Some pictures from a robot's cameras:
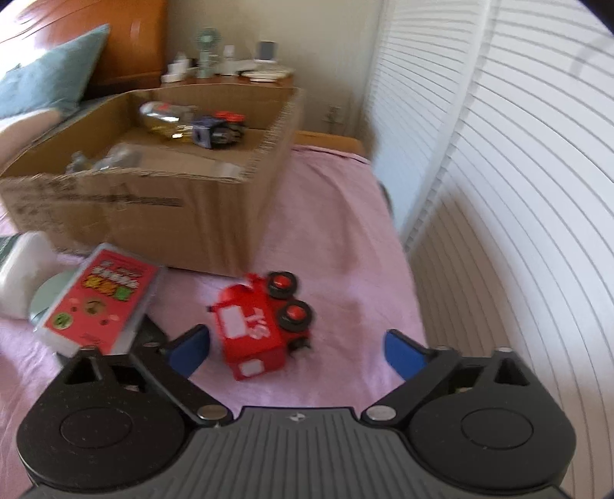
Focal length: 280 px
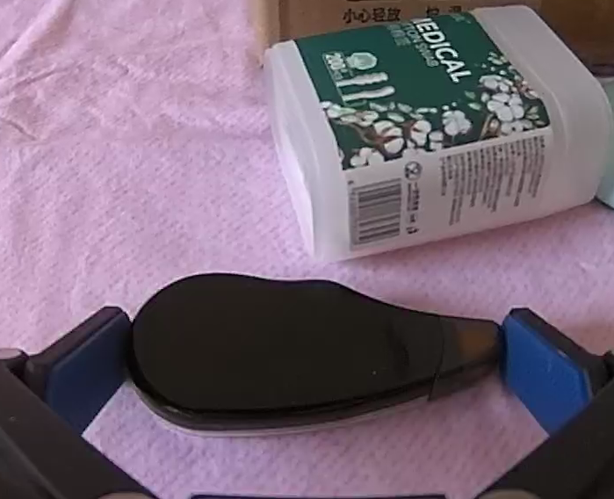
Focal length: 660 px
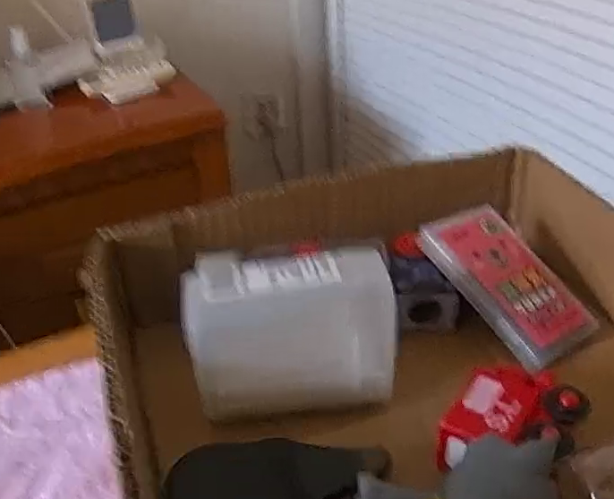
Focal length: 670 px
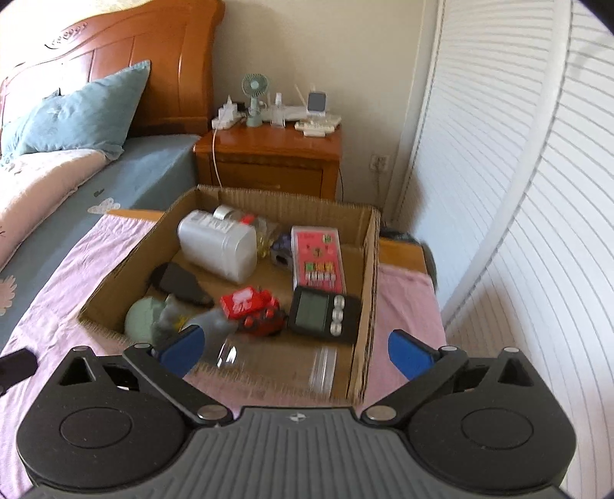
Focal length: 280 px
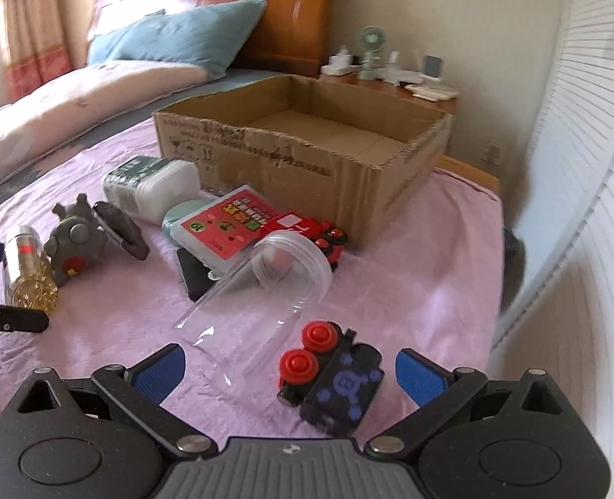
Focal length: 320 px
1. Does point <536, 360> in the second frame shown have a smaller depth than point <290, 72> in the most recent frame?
Yes
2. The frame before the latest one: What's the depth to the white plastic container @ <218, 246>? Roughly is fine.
11 inches
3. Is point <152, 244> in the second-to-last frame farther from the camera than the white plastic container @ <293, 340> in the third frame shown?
Yes
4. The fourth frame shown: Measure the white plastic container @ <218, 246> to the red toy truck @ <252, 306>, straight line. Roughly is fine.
3 inches
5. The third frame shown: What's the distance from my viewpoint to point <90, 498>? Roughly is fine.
10 inches
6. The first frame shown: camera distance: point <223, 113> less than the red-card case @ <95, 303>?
No
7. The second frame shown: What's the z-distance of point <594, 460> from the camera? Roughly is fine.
3 inches
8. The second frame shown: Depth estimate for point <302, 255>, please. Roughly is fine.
7 inches
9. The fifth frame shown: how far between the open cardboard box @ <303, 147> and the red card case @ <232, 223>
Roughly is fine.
3 inches
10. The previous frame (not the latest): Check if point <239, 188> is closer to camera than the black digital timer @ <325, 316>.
No
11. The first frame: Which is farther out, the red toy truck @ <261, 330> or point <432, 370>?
The red toy truck @ <261, 330>
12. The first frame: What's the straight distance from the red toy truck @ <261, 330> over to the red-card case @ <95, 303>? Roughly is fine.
4 inches
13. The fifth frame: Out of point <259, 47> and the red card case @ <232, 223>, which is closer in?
The red card case @ <232, 223>
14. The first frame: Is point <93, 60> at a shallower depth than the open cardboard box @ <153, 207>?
No
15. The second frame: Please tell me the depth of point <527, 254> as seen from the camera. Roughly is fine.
7 inches
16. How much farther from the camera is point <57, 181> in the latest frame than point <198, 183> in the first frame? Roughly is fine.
8 inches
